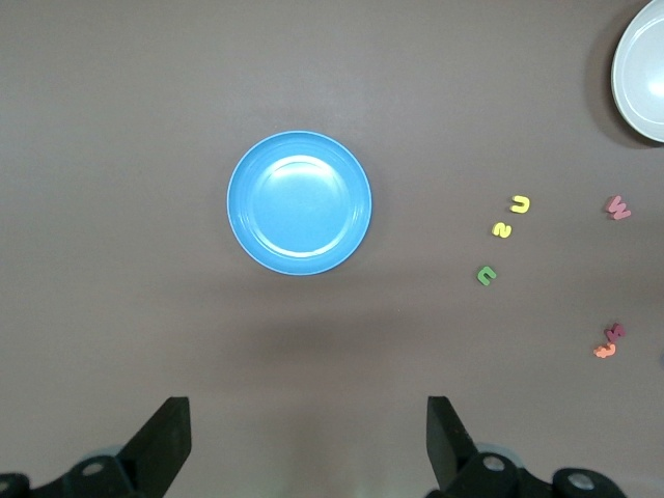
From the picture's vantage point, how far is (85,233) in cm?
57.2

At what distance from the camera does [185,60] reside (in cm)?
53.4

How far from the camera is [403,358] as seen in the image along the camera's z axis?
618 mm

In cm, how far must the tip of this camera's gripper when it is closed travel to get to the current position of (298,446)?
53.9

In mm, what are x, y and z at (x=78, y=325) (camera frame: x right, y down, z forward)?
(-384, 107, 596)

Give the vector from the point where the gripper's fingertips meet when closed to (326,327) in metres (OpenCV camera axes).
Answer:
(-0.003, 0.049, 0.442)

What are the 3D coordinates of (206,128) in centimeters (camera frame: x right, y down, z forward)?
(-17.6, -17.2, 55.0)

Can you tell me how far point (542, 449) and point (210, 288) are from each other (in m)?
0.591

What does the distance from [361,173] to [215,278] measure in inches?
10.22

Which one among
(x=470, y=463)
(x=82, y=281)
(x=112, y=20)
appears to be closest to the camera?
(x=470, y=463)

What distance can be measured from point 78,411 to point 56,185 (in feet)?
1.142

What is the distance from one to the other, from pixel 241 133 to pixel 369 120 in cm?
17.8

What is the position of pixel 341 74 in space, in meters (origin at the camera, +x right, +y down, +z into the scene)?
(0.009, -0.243, 0.542)

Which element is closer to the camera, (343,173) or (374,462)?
(343,173)

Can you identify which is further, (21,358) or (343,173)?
(21,358)

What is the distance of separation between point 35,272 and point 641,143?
892mm

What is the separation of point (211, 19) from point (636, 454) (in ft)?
3.044

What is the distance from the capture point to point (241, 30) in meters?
0.529

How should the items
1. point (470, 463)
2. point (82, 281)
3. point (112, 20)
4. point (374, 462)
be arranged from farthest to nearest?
1. point (374, 462)
2. point (82, 281)
3. point (112, 20)
4. point (470, 463)

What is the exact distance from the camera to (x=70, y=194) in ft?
1.842

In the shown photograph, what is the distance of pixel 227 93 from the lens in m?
0.543

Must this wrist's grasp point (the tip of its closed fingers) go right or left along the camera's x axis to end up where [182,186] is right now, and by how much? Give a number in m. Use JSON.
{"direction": "left", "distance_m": 0.205}

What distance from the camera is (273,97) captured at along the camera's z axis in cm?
54.5

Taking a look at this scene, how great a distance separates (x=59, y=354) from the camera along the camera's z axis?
604mm

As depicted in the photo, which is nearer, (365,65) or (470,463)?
(470,463)

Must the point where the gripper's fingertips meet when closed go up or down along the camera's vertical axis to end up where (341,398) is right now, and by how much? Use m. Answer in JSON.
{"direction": "down", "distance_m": 0.165}

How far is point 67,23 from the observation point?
522mm
